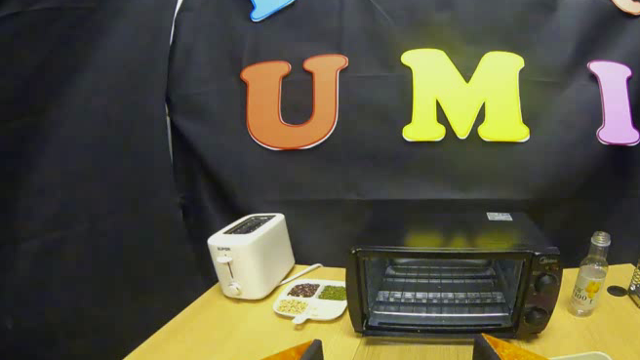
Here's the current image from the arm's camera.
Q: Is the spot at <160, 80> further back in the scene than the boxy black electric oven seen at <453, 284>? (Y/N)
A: Y
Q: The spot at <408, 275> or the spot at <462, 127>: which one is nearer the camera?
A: the spot at <408, 275>
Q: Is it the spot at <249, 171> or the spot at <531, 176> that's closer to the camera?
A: the spot at <531, 176>
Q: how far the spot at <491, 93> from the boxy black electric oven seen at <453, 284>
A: roughly 56.5 centimetres
